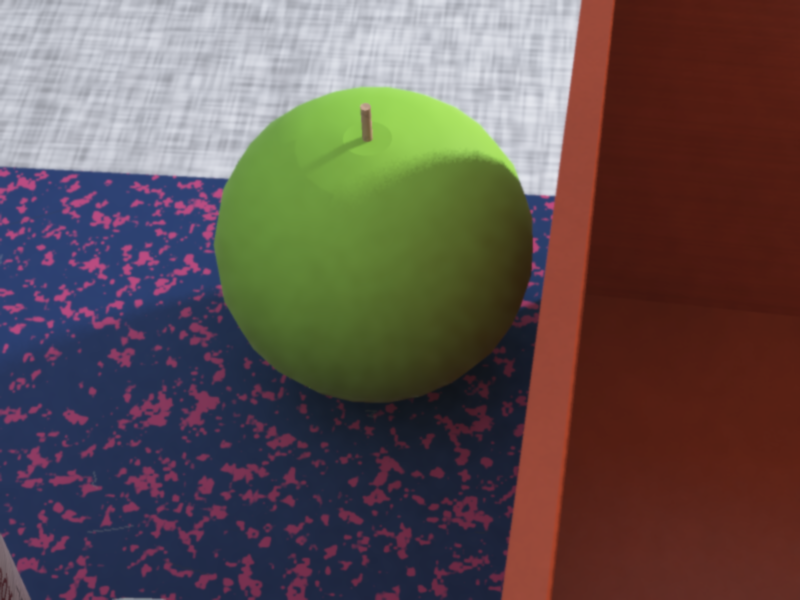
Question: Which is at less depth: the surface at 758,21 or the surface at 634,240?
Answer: The surface at 758,21.

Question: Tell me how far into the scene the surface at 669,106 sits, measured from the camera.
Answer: 0.355 metres.

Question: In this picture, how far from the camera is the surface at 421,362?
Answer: 0.354 metres.

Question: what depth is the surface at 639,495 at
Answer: 0.370 metres.

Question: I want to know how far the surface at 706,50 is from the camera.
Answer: 0.340 metres.

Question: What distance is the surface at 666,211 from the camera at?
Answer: 0.382 metres.

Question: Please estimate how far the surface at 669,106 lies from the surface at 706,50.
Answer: 0.019 metres.

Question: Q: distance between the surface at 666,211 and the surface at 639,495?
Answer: 0.074 metres.

